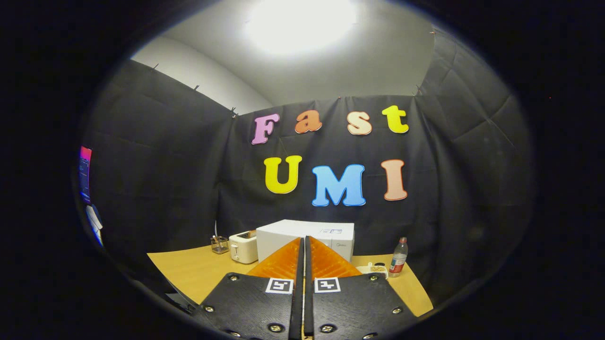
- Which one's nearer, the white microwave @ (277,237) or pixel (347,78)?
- the white microwave @ (277,237)
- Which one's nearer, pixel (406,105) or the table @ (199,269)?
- the table @ (199,269)
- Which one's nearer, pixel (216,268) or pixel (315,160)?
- pixel (216,268)
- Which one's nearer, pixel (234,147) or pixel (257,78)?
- pixel (234,147)
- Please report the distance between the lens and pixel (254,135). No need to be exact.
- approximately 130 cm
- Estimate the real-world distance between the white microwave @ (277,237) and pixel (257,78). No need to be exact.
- approximately 269 cm
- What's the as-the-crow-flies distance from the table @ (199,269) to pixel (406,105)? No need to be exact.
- approximately 184 cm
